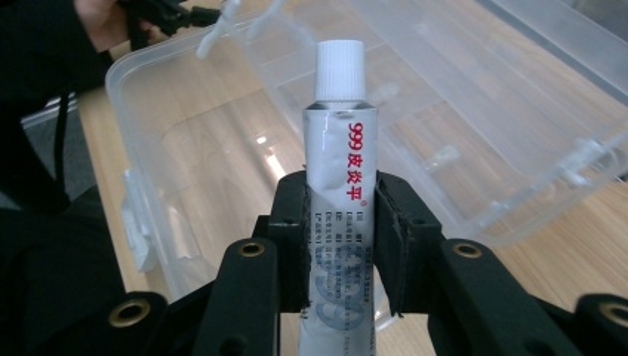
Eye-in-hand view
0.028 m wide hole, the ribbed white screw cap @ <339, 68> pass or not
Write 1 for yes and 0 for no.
1

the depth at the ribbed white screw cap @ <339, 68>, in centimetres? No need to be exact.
About 9 cm from the camera.

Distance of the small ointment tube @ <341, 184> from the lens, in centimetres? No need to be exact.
Looks like 9 cm.

